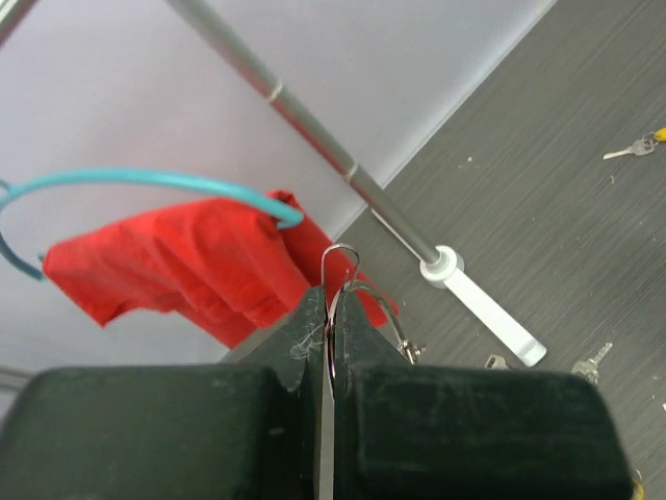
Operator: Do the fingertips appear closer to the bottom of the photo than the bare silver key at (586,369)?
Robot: No.
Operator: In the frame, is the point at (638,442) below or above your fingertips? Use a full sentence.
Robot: The point at (638,442) appears below the fingertips in the frame.
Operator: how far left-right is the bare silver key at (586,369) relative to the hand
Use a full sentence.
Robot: Laterally, the bare silver key at (586,369) lies away from the gripper tips by 27.3 cm to the right.
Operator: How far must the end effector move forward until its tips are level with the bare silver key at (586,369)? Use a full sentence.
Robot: Along the tool axis, the bare silver key at (586,369) sits beyond the tool tip by 9.7 cm.
